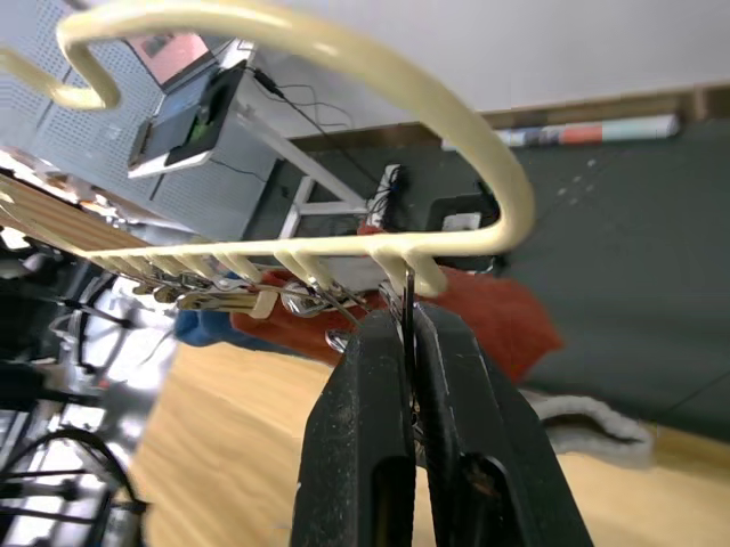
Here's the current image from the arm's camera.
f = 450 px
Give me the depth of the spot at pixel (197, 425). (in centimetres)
58.0 centimetres

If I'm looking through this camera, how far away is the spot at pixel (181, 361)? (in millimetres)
669 millimetres

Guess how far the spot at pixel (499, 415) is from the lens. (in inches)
2.5 inches

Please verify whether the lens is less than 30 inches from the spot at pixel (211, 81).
No

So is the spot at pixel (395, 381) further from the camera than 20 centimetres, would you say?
No

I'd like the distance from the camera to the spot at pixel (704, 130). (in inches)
38.0 inches

